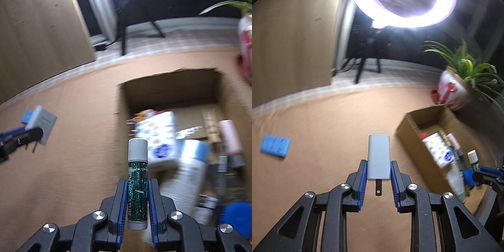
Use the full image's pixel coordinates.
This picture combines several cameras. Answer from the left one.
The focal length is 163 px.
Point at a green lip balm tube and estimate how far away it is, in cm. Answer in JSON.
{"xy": [137, 183], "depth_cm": 11.5}
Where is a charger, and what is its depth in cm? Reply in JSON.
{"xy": [42, 123], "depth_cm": 20.4}
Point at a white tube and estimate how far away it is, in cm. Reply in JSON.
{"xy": [186, 175], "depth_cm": 18.6}
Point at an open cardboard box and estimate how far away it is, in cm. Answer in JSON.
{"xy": [122, 107], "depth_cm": 23.1}
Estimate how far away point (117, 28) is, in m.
0.435
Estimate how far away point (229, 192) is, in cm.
18.5
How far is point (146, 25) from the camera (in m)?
0.451
